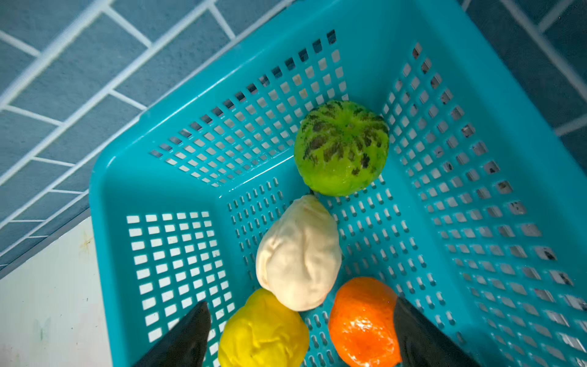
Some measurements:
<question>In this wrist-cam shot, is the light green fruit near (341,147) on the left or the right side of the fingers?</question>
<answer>Right.</answer>
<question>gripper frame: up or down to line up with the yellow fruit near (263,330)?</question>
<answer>Down.</answer>
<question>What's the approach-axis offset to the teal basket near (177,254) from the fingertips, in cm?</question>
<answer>Roughly 8.3 centimeters.</answer>
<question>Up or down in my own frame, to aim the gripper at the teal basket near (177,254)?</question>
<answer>Down.</answer>
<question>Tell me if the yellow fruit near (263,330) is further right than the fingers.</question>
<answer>No.</answer>
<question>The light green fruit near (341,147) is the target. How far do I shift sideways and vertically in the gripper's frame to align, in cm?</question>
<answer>3.1 centimeters right; 4.9 centimeters up.</answer>
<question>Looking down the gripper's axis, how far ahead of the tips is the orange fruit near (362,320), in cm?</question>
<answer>Roughly 3.0 centimeters.</answer>
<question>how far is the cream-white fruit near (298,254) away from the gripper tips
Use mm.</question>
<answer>Roughly 56 millimeters.</answer>
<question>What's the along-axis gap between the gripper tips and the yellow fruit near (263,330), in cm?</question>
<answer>Roughly 3.1 centimeters.</answer>
